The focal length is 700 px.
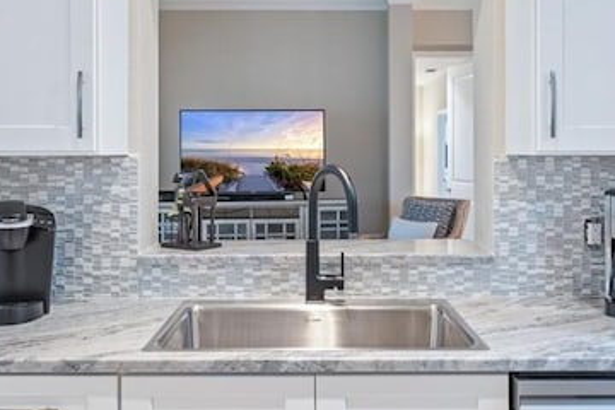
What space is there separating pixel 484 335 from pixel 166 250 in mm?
1053

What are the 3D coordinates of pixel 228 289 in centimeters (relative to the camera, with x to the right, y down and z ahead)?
(-24, 26, 219)

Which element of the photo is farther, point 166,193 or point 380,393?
point 166,193

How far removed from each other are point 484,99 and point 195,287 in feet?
3.63

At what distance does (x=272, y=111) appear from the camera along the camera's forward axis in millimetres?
5984

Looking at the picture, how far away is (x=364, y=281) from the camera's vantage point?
86.4 inches

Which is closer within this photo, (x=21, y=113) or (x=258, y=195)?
(x=21, y=113)

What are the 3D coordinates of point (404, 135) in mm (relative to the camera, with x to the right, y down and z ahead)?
(809, -583, 5836)

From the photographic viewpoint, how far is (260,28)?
6022 millimetres

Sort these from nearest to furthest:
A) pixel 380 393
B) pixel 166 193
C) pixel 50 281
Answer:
pixel 380 393
pixel 50 281
pixel 166 193

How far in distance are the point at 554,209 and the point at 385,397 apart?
0.91 m

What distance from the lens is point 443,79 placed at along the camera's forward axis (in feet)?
26.0

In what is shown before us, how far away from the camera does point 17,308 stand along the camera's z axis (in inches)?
74.9

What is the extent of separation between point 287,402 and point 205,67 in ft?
15.6

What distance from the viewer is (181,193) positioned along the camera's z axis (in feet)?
7.91

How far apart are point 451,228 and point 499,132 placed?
7.35ft

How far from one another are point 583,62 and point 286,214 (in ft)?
13.1

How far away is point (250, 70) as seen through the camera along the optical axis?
19.8ft

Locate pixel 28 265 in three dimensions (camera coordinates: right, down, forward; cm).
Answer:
(-76, 16, 194)

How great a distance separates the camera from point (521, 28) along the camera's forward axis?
6.37 ft

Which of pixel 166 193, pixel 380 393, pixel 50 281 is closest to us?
pixel 380 393

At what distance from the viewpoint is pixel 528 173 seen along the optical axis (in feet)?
7.11

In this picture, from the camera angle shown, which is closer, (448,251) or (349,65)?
(448,251)
